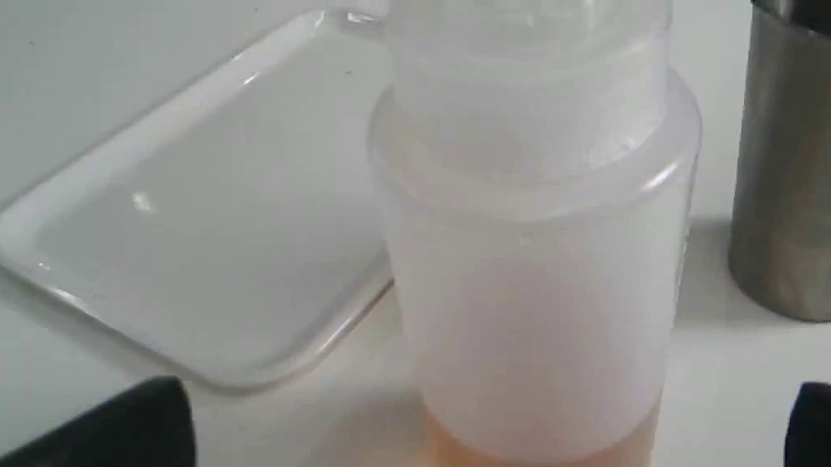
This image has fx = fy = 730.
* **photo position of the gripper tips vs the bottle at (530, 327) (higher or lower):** lower
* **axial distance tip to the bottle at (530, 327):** 3.5 centimetres
